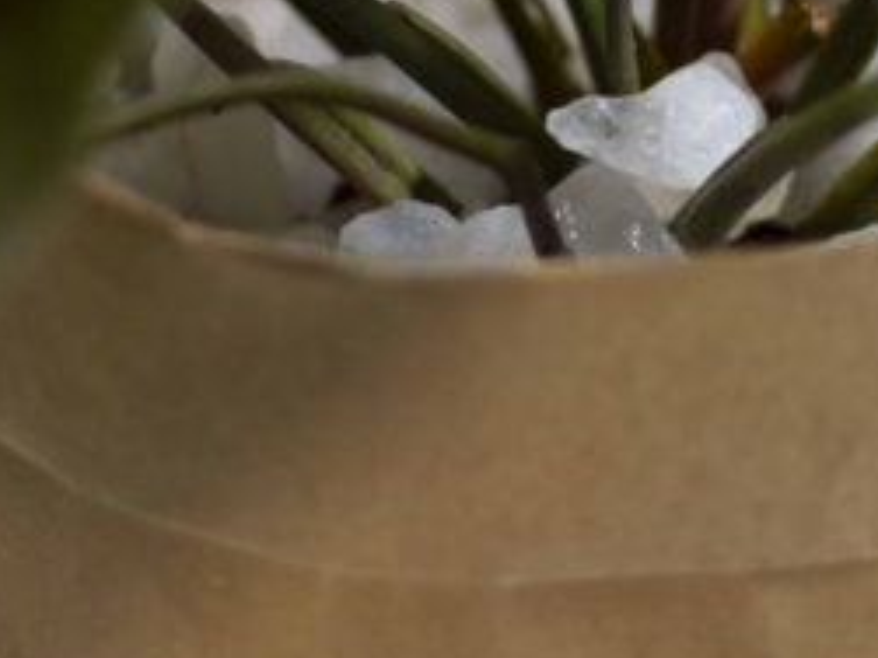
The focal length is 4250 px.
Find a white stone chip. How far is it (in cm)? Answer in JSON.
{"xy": [666, 127], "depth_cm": 55.6}
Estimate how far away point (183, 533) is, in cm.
51.0
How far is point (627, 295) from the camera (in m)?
0.473
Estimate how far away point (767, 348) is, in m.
0.480
